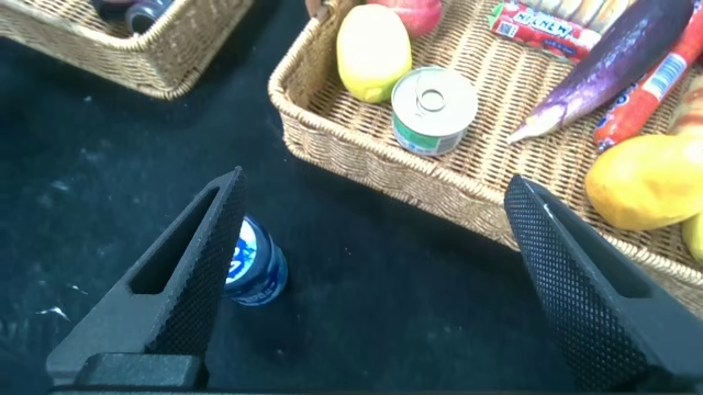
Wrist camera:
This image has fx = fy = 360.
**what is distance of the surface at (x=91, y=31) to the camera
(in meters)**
0.278 meters.

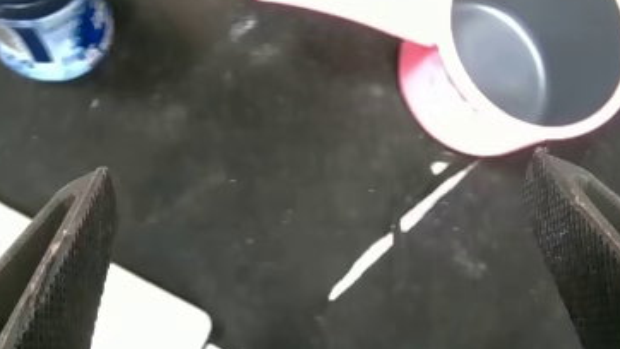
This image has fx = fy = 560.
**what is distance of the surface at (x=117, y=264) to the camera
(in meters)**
0.223 meters.

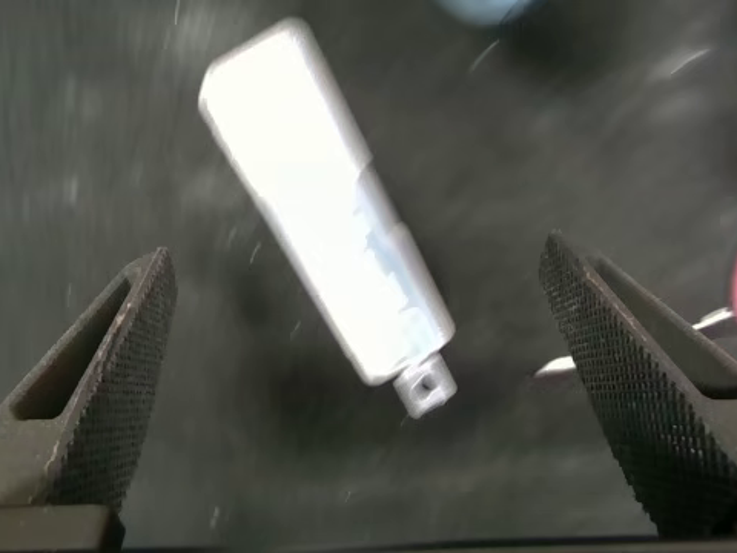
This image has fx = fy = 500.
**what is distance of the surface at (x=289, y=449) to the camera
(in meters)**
0.209 meters.

